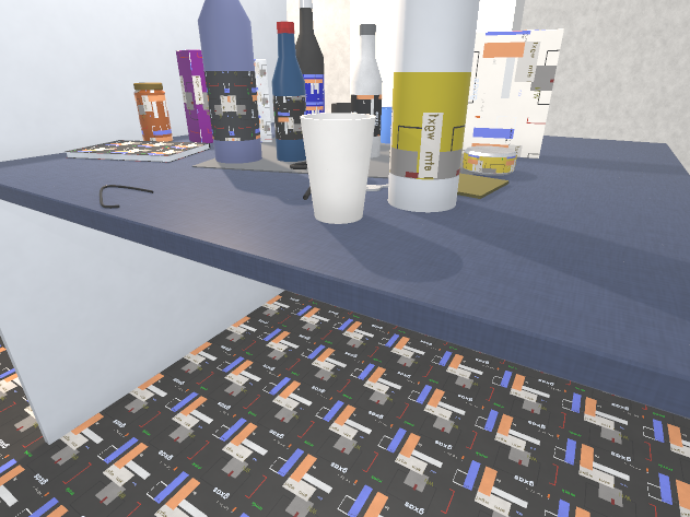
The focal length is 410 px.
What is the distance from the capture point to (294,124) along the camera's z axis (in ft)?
2.426

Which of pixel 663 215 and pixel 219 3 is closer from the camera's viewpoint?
pixel 663 215

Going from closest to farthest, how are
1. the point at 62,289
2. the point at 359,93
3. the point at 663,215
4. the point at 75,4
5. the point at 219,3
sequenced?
the point at 663,215, the point at 219,3, the point at 359,93, the point at 75,4, the point at 62,289

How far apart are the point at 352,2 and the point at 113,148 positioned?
5.734 feet

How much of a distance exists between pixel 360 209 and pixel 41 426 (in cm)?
102.6

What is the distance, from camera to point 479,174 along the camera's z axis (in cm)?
66.8

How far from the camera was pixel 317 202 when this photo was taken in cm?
45.4

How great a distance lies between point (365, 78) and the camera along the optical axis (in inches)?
29.25

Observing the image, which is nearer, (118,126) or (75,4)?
(75,4)

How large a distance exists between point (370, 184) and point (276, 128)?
24.9 centimetres

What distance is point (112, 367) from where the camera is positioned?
3.627 ft

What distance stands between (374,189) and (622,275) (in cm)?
32.7

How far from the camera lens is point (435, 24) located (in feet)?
1.354

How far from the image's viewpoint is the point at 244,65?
697 mm

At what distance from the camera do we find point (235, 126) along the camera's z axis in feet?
2.381

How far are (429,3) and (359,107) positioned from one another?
364 millimetres

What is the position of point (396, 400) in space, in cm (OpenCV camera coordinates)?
(14.4, 39.9, 114.1)

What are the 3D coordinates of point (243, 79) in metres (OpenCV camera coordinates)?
(-0.176, -0.310, 0.703)

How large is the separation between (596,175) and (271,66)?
1.095m

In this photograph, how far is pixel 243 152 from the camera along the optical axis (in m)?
0.748

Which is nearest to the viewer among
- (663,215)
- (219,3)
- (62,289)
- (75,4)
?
(663,215)

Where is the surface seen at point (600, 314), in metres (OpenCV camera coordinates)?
(0.179, 0.039, 0.285)
